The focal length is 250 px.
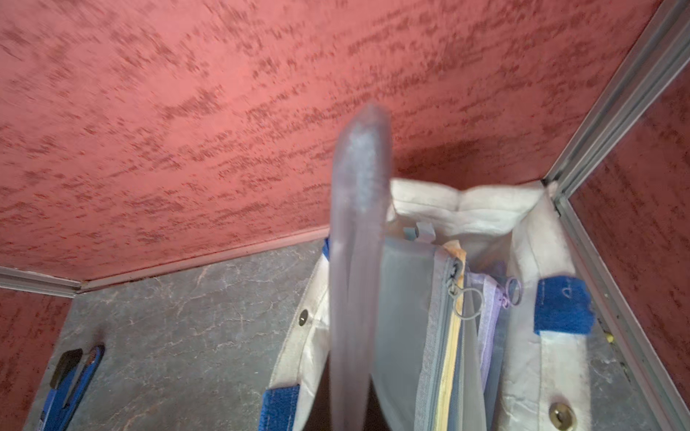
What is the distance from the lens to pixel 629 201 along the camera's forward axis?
340 millimetres

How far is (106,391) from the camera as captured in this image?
0.509 meters

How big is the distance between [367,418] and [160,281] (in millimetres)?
709

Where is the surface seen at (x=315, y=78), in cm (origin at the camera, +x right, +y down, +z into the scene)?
(-3.0, -12.8, 24.5)

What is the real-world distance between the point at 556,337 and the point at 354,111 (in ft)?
0.850

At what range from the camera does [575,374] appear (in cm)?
16.3

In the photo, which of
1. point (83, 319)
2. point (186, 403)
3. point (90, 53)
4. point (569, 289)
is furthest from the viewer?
point (83, 319)

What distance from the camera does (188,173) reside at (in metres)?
0.342

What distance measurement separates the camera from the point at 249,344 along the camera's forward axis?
464mm

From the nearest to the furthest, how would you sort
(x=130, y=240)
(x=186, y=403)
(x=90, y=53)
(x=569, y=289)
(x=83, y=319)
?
(x=569, y=289)
(x=90, y=53)
(x=186, y=403)
(x=130, y=240)
(x=83, y=319)

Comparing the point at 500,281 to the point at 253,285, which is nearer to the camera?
the point at 500,281

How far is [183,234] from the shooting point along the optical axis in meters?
0.501

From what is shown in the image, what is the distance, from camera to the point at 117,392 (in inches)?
19.67

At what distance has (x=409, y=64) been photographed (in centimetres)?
24.5

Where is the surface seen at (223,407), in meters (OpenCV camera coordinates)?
(-0.213, 0.313, 0.429)

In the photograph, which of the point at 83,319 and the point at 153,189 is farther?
the point at 83,319

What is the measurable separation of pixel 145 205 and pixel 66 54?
0.245 m

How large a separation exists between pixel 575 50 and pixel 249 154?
0.377 meters

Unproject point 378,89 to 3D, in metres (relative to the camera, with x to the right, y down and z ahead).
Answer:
(0.035, -0.125, 0.263)

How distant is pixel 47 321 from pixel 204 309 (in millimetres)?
514

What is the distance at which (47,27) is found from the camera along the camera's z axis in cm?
18.3

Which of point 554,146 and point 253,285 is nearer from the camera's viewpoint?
point 554,146

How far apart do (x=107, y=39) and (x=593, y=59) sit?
462 mm
